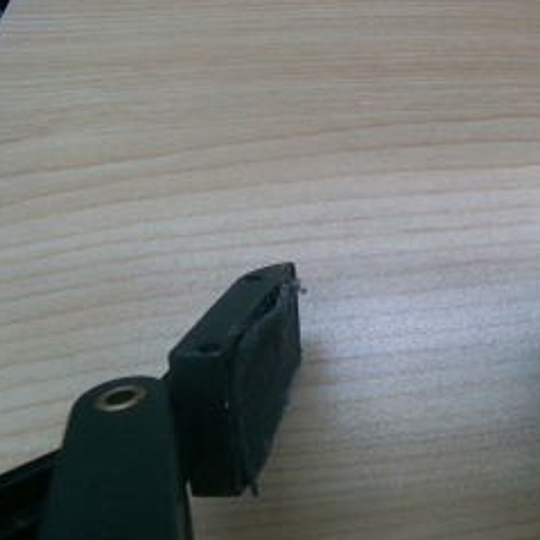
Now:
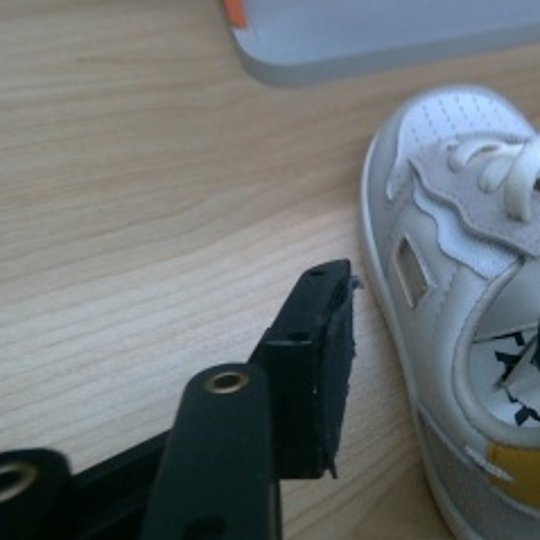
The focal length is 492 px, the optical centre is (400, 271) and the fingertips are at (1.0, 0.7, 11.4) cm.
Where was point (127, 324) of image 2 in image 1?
[495, 228]
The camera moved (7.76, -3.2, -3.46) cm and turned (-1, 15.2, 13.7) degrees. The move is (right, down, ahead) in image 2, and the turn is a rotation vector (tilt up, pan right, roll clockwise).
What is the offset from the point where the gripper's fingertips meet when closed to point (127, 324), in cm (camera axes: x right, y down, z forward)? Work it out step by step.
Same point in image 1: (495, 228)
Lens distortion: small
Without the rotation = (495, 228) rotated by (1, -15.2, -13.7) degrees = (351, 214)
Shift in x = 351 − 127 = 224 px
Pixels from centre = 351 − 400 = -49 px
Depth = (focal length × move right − pixels from centre × move ahead) / shift = (492 × 7.76 − (-49) × (-3.46)) / 224 = (3817.92 − 169.54) / 224 = 3648.38 / 224 = 16.3 cm
Right of the camera = (x − centre x) × depth / focal length = (127 − 400) × 16.3 / 492 = -9.0 cm
Down from the camera = (y − centre y) × depth / focal length = (324 − 271) × 16.3 / 492 = 1.8 cm
From the fingertips = (right, down, depth) − fingertips = (-9.0, 1.8, 16.3) − (1.0, 0.7, 11.4) = (-10.0, 1.1, 4.9) cm
Between the fingers? no
